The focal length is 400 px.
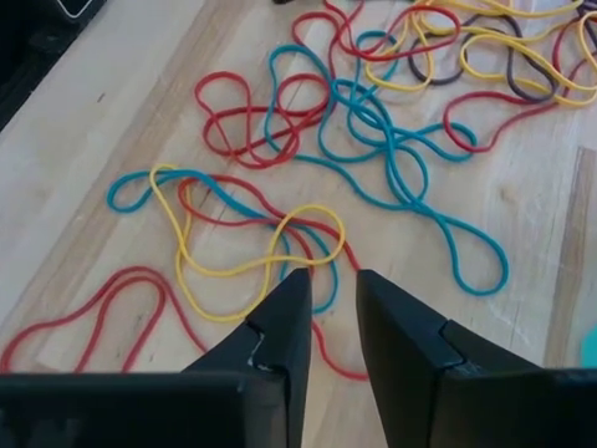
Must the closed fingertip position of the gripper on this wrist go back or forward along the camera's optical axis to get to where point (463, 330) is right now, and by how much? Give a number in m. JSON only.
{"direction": "back", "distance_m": 0.037}

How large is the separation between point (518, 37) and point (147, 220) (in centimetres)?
25.5

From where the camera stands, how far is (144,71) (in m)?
0.25

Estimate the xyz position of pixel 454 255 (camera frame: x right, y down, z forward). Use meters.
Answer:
(0.079, 0.016, 0.204)

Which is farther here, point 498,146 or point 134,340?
point 498,146

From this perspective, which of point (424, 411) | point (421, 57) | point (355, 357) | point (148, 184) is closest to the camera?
point (424, 411)

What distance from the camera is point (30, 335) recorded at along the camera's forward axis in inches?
7.63

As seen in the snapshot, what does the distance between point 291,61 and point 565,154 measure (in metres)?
0.17

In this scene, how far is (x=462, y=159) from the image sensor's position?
224mm

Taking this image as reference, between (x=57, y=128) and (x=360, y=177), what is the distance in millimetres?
178

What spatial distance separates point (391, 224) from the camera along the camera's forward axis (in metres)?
0.21

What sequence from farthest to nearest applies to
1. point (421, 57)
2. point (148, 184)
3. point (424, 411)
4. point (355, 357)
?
point (421, 57) > point (148, 184) > point (355, 357) > point (424, 411)

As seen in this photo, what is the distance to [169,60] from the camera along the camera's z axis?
0.839ft

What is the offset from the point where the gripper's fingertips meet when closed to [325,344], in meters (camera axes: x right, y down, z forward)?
(0.001, 0.038, 0.081)

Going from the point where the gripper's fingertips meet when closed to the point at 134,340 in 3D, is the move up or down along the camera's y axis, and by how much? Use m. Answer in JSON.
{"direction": "down", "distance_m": 0.037}

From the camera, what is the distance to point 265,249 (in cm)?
20.7

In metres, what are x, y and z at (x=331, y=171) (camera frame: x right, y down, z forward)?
(0.018, -0.029, 0.224)

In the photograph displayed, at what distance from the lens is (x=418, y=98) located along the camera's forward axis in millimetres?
241

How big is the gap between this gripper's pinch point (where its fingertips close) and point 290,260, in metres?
0.10

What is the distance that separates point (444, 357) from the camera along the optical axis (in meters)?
0.06

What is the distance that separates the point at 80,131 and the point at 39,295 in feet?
0.32

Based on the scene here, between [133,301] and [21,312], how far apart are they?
55mm

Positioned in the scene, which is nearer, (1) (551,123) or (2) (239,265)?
(2) (239,265)

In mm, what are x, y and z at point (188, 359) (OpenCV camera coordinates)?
(-51, 63, 189)

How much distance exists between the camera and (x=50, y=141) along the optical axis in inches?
9.25

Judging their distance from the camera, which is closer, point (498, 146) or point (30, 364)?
point (30, 364)

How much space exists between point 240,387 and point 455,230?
0.20 metres
